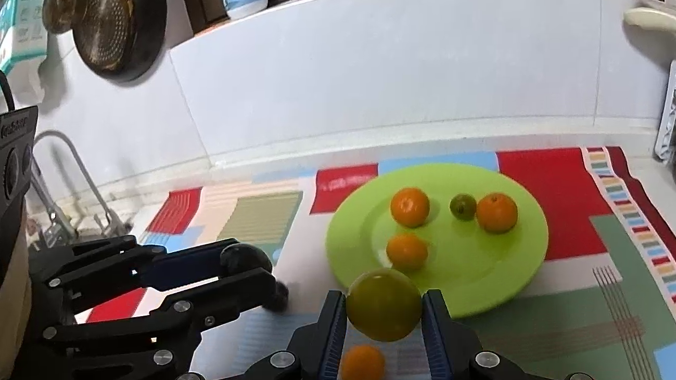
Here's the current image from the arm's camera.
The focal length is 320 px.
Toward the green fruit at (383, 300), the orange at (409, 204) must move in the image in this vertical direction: down.
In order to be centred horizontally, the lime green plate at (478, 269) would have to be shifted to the left.
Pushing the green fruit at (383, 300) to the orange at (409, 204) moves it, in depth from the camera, farther
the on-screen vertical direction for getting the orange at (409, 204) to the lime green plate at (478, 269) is down
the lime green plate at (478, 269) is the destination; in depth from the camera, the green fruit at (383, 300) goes farther
